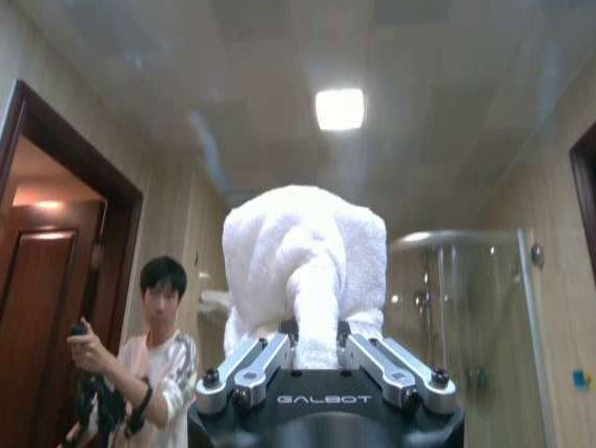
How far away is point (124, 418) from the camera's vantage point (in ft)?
4.47

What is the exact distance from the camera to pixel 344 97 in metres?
1.66

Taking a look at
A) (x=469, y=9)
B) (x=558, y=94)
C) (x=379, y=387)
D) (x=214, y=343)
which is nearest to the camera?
(x=379, y=387)

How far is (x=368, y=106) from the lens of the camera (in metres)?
1.72

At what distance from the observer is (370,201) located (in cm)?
255.3

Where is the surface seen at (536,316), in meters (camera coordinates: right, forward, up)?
(1.269, 1.802, -0.366)

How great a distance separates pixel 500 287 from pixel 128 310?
2164 mm

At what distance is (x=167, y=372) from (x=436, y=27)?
5.046 feet

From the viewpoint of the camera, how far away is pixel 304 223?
0.21 m

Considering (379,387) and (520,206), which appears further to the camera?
(520,206)

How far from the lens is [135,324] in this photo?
6.289ft

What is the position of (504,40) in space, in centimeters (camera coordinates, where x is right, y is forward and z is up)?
(83.4, 136.2, 55.8)

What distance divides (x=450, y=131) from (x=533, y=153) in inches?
18.55

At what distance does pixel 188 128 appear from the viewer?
6.230ft

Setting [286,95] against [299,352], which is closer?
[299,352]

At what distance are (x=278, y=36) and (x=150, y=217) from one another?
1199 mm

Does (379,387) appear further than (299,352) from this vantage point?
No

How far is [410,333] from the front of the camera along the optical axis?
8.575 ft

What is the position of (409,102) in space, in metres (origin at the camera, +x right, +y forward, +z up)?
(0.551, 1.673, 0.453)

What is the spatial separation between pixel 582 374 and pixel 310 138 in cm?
151.3

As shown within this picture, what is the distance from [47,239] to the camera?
76.75 inches

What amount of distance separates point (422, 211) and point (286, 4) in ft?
5.75

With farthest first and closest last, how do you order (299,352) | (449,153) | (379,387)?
(449,153)
(299,352)
(379,387)
